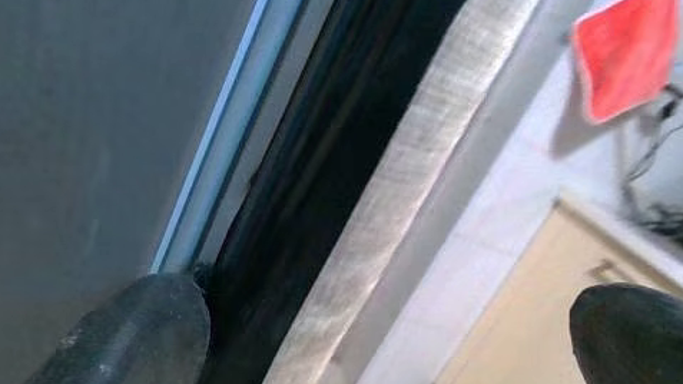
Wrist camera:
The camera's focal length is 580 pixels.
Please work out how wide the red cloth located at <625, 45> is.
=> 174 millimetres
